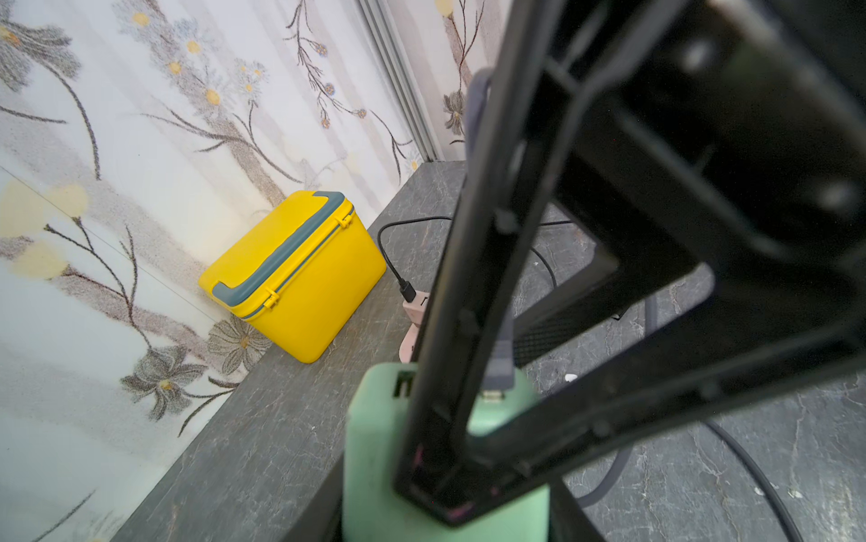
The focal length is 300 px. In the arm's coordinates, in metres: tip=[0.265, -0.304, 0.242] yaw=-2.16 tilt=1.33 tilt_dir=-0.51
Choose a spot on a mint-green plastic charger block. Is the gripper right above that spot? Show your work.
Mint-green plastic charger block: at (380, 518)
Going straight down, the gripper lands at: (440, 439)
Gap right in the image ~ -0.001 m
Gap up in the image ~ -0.024 m
Image right, in the arm's axes = (cos(yaw), sin(yaw)) = (cos(-2.16), sin(-2.16)) = (-0.556, -0.831)
Image up, in the arm's axes = (-sin(yaw), cos(yaw)) = (0.831, -0.556)
Move = gap right * image right + gap up * image up = -0.001 * (-0.556, -0.831) + (-0.024) * (0.831, -0.556) = (-0.019, 0.014) m
Target = tip + move = (0.265, -0.304) + (-0.019, 0.014) = (0.246, -0.290) m
Length of the move = sqrt((-0.019)**2 + 0.014**2) = 0.024 m
Lined up (within 0.02 m)? 0.024 >= 0.02, so no
